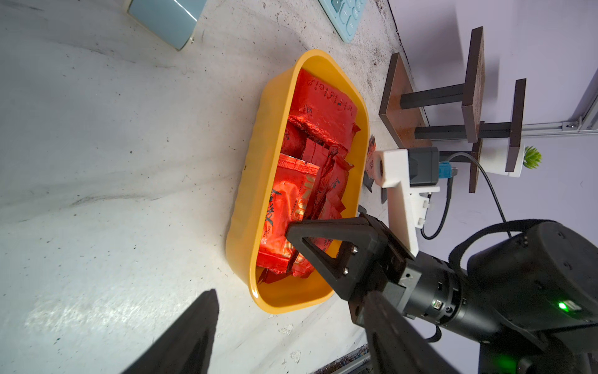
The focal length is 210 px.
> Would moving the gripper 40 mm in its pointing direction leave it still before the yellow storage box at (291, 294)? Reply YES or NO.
YES.
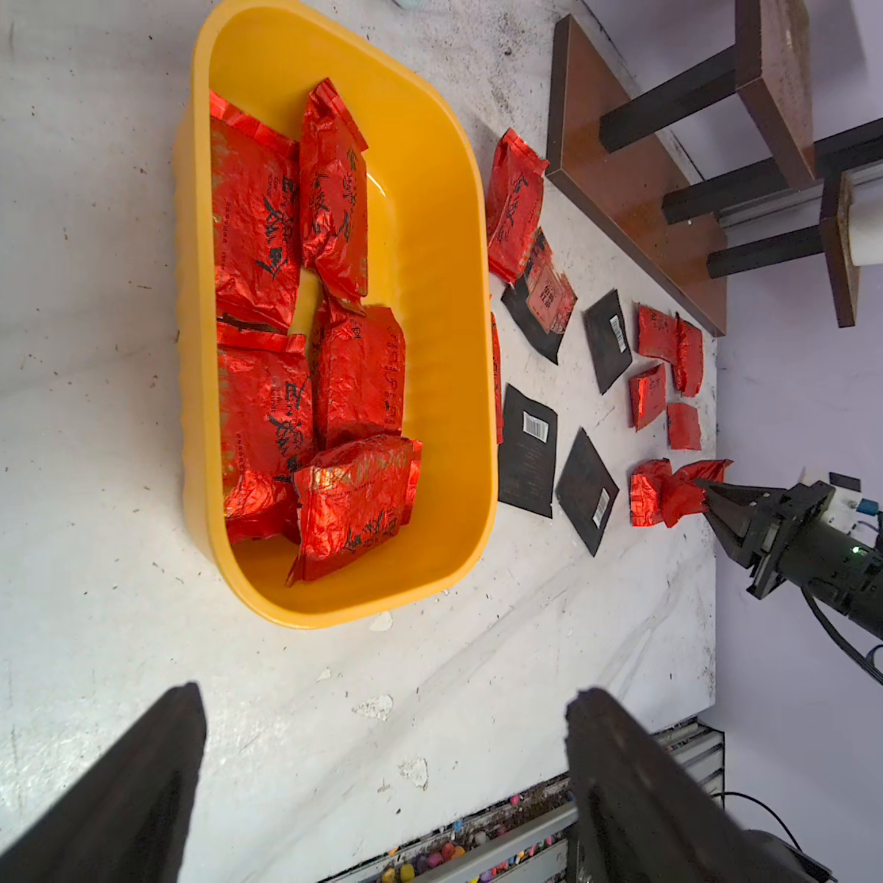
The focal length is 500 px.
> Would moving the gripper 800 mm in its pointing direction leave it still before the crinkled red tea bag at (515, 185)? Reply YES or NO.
NO.
